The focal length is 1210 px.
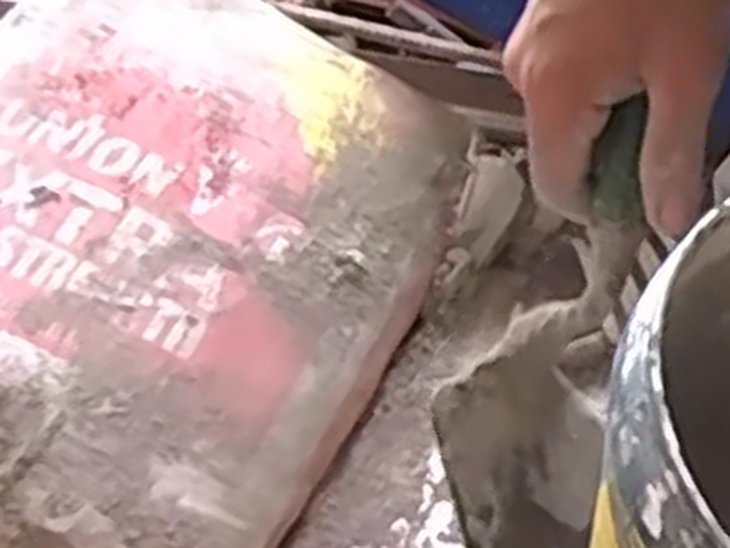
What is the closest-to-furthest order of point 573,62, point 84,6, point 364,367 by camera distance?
1. point 573,62
2. point 364,367
3. point 84,6

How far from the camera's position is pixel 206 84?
3.244 feet

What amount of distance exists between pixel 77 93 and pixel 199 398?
270 mm

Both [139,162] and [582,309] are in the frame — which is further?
[139,162]

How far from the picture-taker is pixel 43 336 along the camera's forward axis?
88.4 cm

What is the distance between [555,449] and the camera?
19.48 inches

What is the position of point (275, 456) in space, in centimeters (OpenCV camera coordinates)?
(-6.0, 12.8, 87.2)

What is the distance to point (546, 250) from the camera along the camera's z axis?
1.109 m

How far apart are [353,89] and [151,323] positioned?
0.270 metres

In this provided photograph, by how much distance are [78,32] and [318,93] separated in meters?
0.189

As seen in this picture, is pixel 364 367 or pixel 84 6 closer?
pixel 364 367

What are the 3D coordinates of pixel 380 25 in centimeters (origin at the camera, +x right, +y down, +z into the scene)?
(2.1, -27.0, 135.6)

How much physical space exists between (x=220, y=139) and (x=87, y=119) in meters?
0.098

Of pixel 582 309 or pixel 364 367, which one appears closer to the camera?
pixel 582 309

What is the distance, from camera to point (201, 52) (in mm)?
1008

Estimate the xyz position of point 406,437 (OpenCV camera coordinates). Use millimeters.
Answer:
(33, 126, 939)

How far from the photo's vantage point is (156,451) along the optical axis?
854 mm

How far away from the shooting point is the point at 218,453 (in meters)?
0.860

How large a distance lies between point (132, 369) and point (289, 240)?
0.149m

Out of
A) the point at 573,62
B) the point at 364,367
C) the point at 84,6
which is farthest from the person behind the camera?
the point at 84,6

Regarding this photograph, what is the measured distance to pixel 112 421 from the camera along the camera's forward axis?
855mm

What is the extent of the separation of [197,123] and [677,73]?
59.0cm

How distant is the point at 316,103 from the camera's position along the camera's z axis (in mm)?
998
